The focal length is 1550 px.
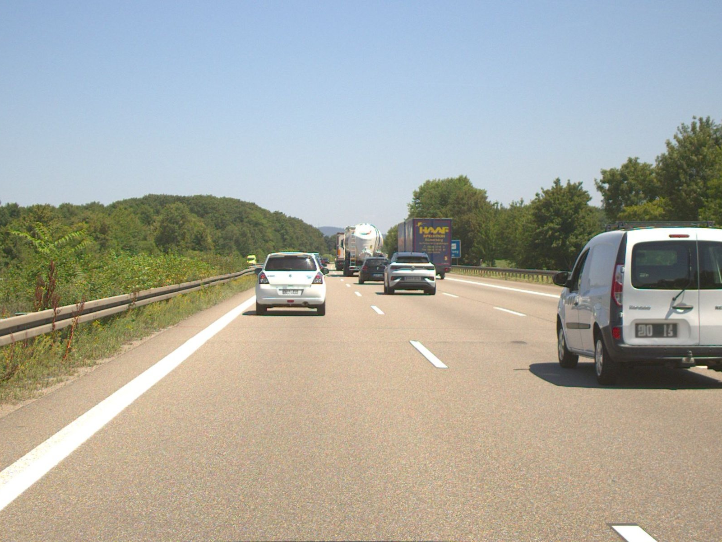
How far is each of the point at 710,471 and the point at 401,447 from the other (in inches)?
97.5

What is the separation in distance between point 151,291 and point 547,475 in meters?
20.1

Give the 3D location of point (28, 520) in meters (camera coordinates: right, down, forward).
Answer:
(-1.89, 1.40, 8.74)

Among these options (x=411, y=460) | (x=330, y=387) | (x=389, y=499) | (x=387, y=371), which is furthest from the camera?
(x=387, y=371)

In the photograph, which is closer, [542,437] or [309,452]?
[309,452]

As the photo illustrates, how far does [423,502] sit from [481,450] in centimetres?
260

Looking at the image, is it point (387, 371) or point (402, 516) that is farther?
point (387, 371)

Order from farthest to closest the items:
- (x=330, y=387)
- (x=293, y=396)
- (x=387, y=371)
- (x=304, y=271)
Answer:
(x=304, y=271) > (x=387, y=371) > (x=330, y=387) > (x=293, y=396)

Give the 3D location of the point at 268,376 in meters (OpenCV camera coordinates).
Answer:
(-1.15, 1.30, 19.17)

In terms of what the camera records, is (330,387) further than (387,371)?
No

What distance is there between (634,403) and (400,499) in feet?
22.4

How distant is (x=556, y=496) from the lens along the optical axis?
9.76 meters

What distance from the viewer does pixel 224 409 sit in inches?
591

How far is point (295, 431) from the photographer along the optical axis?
1331 cm

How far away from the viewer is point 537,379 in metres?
19.1

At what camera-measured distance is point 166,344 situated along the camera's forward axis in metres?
25.6

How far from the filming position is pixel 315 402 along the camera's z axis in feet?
52.0

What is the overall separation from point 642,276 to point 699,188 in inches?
2187

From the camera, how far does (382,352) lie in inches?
939

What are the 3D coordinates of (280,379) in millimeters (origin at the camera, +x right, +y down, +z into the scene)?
(-972, 1297, 18627)

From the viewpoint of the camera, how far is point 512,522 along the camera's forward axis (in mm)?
8850

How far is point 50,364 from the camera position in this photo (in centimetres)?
1903

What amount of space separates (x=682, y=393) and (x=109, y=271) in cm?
1484
